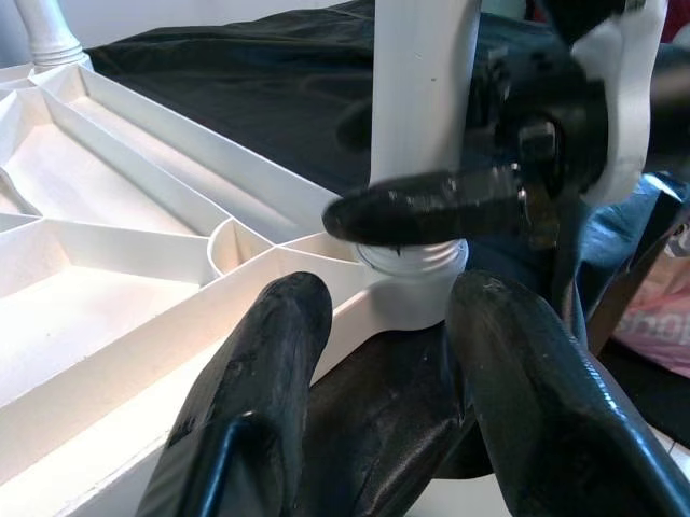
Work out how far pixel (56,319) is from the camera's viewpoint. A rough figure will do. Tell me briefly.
Estimated at 21 cm.
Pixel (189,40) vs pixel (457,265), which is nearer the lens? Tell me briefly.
pixel (457,265)
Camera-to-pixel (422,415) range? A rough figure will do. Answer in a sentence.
It's roughly 18 cm from the lens.
